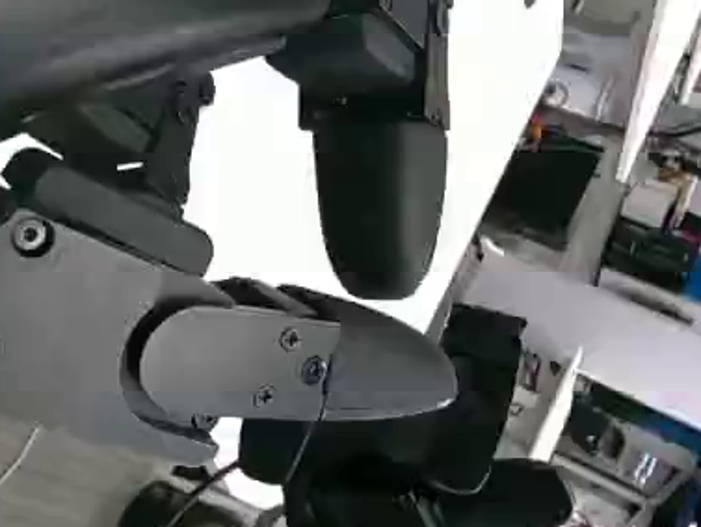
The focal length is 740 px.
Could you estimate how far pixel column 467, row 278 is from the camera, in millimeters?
Around 3354 millimeters.

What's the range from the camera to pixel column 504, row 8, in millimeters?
Around 636 millimeters.

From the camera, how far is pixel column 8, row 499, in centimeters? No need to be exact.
Around 140 centimeters.

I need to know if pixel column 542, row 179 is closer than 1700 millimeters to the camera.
No.

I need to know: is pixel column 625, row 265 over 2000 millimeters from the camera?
Yes.

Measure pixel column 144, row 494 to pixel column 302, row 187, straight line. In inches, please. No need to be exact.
Around 63 inches.

